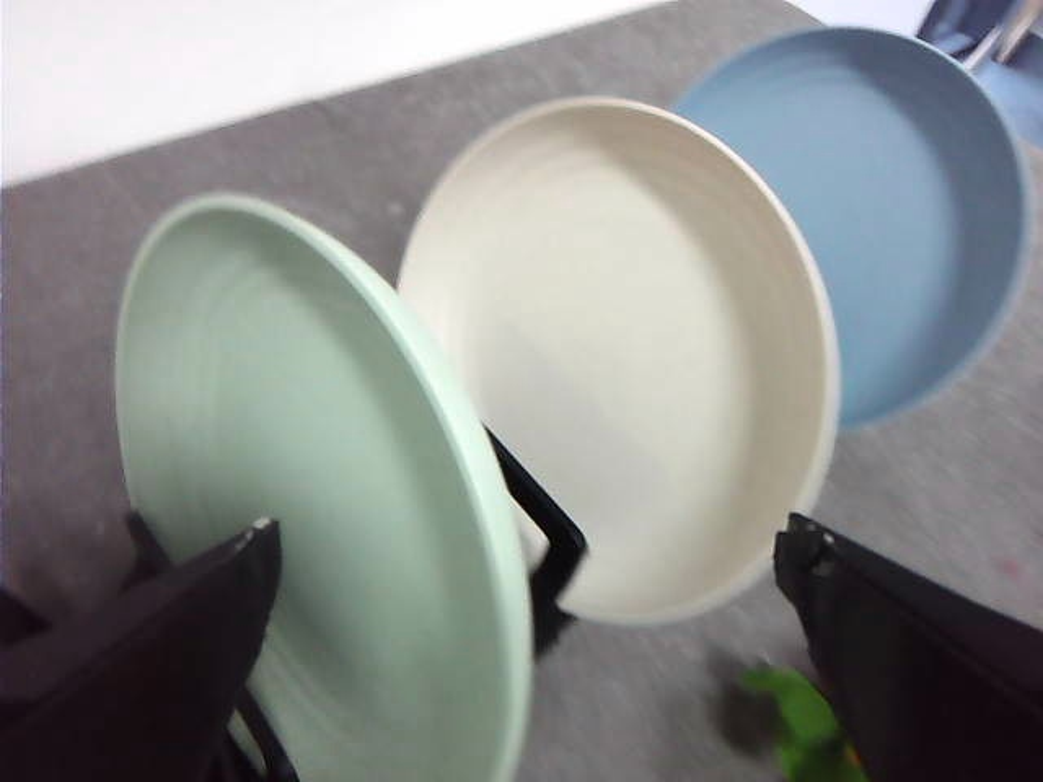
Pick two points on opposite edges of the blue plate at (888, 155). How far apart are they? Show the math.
Actual span ≈ 18.6 cm
Edge pixels: (796, 35), (970, 359)
Span in the image = √((970 - 796)² + (359 - 35)²) = 368 px
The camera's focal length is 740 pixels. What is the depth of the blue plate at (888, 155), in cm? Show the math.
Depth = focal length × actual span / span in the image = 740 × 18.6 / 368 = 37.4 cm
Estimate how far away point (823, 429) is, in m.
0.243
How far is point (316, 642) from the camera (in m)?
0.241
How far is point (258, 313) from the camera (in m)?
0.230
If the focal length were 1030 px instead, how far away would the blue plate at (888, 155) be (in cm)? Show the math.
Depth = focal length × actual span / span in the image = 1030 × 18.6 / 368 = 52.1 cm
